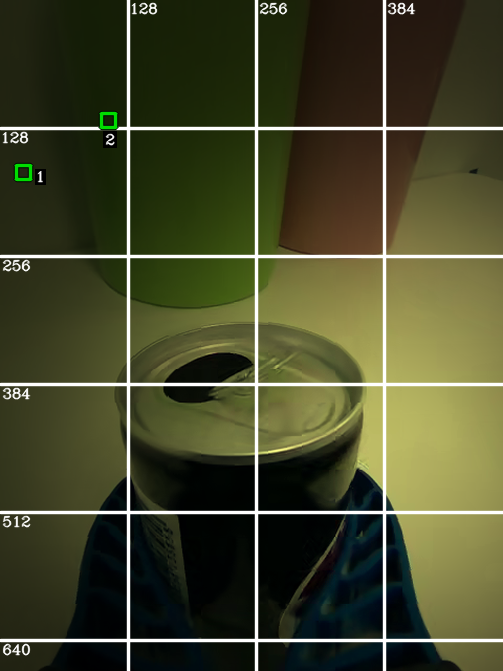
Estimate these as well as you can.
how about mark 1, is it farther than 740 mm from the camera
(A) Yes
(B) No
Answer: B
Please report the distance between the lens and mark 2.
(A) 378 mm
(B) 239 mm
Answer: B
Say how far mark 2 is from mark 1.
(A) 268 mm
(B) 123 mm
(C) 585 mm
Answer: B
